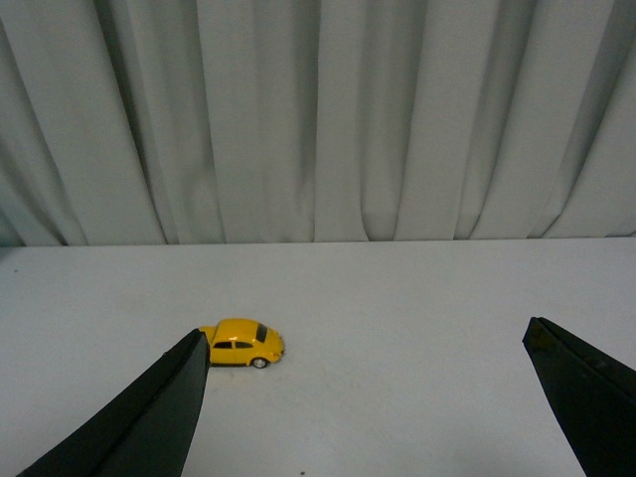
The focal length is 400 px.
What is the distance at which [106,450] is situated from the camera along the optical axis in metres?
0.065

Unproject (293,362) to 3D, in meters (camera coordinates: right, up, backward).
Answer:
(-0.026, -0.127, -0.421)

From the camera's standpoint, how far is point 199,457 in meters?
0.333

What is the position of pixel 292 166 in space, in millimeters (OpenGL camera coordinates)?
(-34, 102, -524)

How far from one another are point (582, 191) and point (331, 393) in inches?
17.74

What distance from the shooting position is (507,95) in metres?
0.499

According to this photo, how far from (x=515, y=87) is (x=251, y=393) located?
458 millimetres

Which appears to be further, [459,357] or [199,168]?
[199,168]

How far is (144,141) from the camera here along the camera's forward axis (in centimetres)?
52.1

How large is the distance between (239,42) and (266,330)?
1.012ft

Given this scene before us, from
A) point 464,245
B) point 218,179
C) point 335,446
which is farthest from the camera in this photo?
point 464,245

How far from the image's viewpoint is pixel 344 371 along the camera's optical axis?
1.348 ft

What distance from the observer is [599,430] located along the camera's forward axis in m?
0.076

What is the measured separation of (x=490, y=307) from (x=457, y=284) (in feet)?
0.194

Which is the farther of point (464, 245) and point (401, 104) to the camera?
point (464, 245)

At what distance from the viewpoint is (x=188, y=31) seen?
0.440 metres

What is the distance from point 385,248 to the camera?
0.634 m

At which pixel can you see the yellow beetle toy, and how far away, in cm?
(241, 343), 38.2 cm
